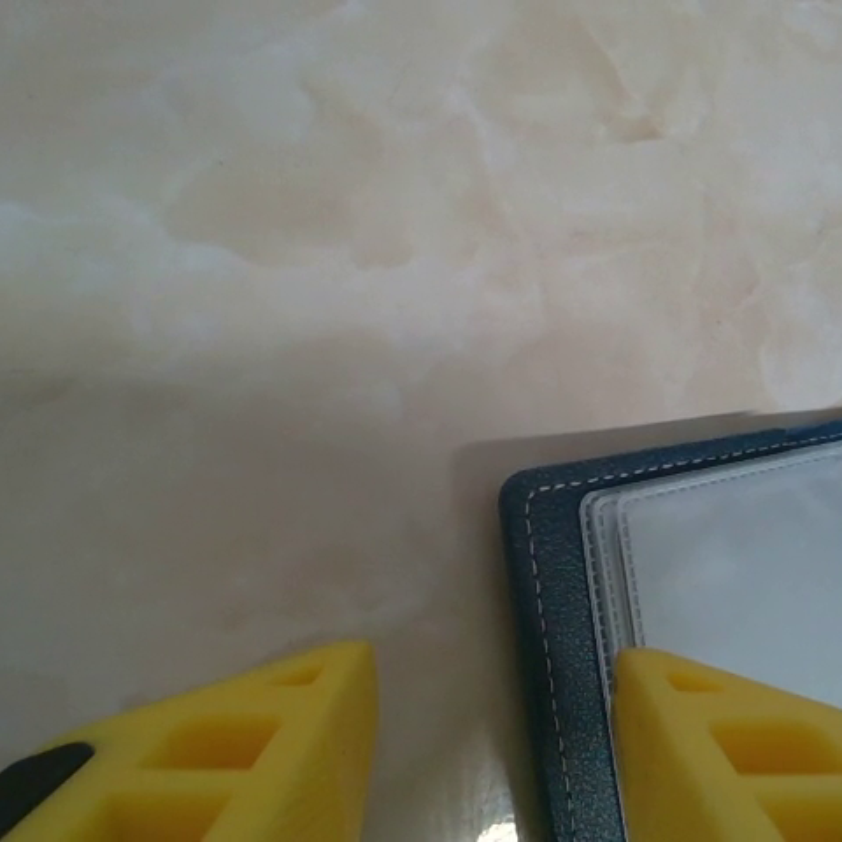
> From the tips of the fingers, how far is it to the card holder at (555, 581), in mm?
18
